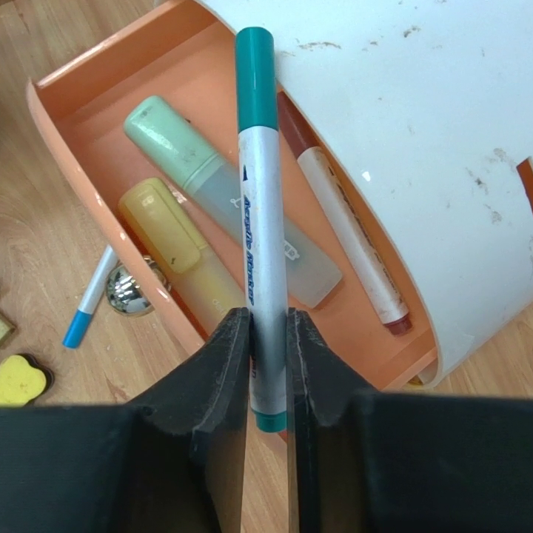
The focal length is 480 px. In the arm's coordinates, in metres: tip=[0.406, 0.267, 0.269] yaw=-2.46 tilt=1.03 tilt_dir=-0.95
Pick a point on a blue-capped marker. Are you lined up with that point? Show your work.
Blue-capped marker: at (95, 289)
Where the gripper would land if lowered straight down: (234, 330)
Gap right in the picture: about -0.111 m
Gap up in the picture: about 0.032 m
Picture right, in the arm's axes = (cos(yaw), sin(yaw)) = (cos(-2.46), sin(-2.46)) = (-0.777, -0.630)
Picture up, in the arm's axes = (-sin(yaw), cos(yaw)) = (0.630, -0.777)
Move = gap right * picture right + gap up * picture up = -0.111 * (-0.777, -0.630) + 0.032 * (0.630, -0.777) = (0.106, 0.045) m
New position = tip + move = (0.406, 0.267) + (0.106, 0.045) = (0.512, 0.312) m
Length of the move = sqrt(0.106^2 + 0.045^2) = 0.115 m
Lined up (within 0.02 m)? 0.115 >= 0.02, so no
